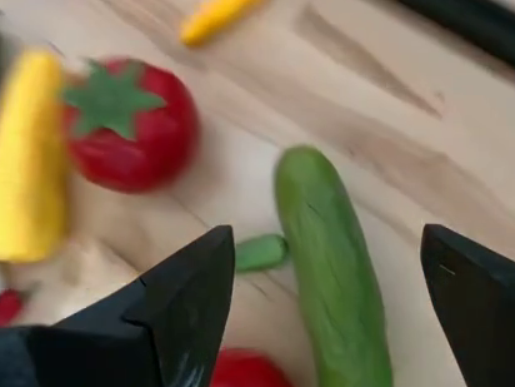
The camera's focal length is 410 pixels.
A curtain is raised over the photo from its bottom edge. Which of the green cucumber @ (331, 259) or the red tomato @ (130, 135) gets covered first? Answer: the green cucumber
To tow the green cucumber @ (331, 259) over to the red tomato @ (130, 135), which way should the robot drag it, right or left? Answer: left
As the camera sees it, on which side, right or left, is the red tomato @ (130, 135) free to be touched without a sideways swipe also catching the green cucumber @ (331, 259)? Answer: left
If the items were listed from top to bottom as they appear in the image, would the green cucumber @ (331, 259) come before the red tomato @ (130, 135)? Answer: no
